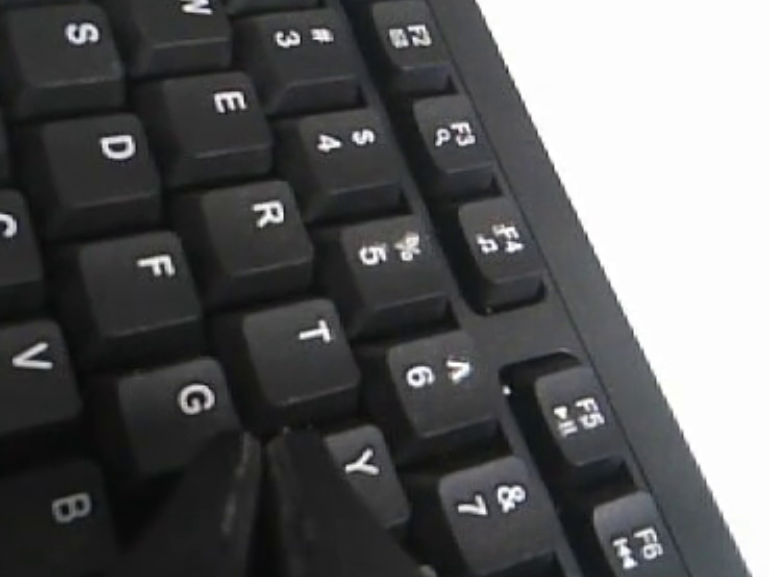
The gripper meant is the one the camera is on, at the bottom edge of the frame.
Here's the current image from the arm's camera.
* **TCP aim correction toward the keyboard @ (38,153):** 2.9 cm left / 4.0 cm up
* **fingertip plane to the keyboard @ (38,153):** 3.5 cm
